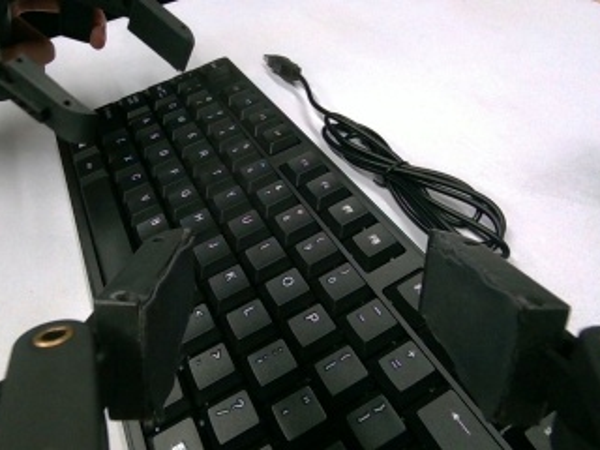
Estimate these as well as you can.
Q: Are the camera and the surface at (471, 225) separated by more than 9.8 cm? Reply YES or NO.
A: YES.
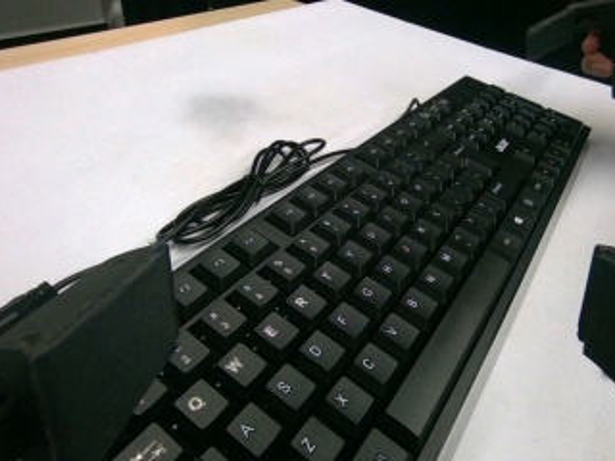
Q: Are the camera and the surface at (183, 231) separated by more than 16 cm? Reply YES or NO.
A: YES.
